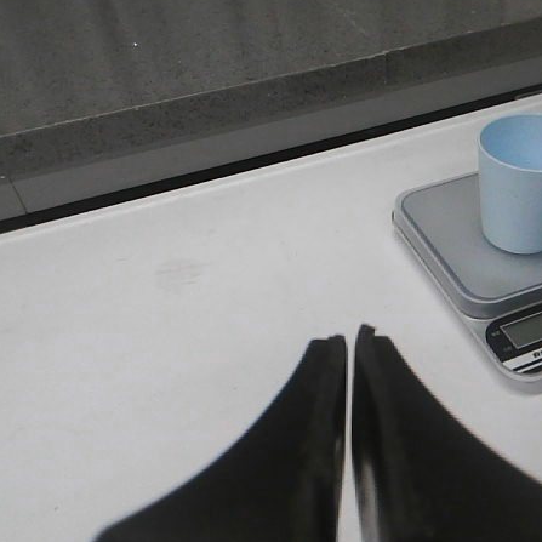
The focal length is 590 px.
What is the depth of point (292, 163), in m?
0.632
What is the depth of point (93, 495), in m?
0.362
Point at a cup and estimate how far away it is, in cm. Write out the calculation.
Location: (532, 155)
Opposite edges: (535, 114), (535, 252)
Apparent size = 252 − 114 = 138 px
True size ≈ 10.0 cm
Depth = focal length × true size / apparent size = 590 × 10.0 / 138 = 42.8 cm
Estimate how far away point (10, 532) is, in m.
0.347
